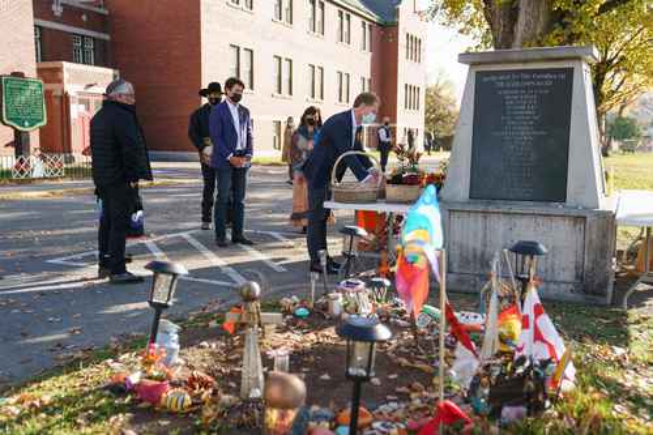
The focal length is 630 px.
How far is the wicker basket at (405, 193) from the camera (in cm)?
639.1
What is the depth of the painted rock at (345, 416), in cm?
321.9
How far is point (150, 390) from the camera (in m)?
3.498
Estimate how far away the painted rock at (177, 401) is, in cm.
339.8
